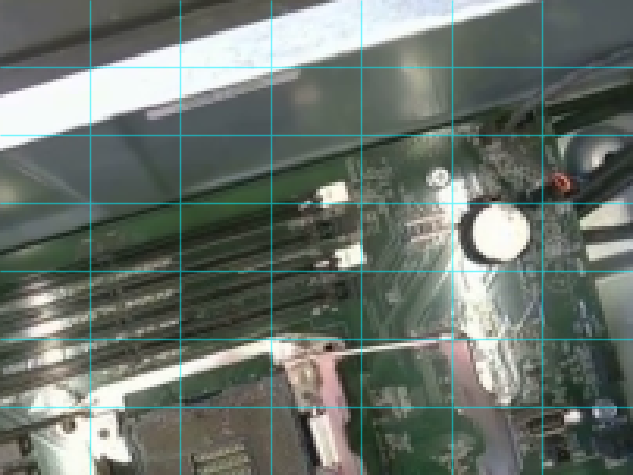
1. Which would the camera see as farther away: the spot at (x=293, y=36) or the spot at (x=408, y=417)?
the spot at (x=408, y=417)
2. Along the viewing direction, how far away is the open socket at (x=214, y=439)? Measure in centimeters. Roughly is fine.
about 22 cm
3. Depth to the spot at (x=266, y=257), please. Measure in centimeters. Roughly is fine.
about 23 cm
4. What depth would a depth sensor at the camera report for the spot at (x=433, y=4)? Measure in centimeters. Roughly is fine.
about 9 cm
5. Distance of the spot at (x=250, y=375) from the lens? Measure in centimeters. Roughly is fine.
about 23 cm
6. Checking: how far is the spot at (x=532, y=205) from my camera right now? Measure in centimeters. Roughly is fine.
about 25 cm
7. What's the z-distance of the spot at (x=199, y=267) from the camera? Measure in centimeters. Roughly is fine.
about 23 cm
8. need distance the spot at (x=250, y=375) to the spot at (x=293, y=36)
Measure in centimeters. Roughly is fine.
about 16 cm
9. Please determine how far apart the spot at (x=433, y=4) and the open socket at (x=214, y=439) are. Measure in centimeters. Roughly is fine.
about 17 cm
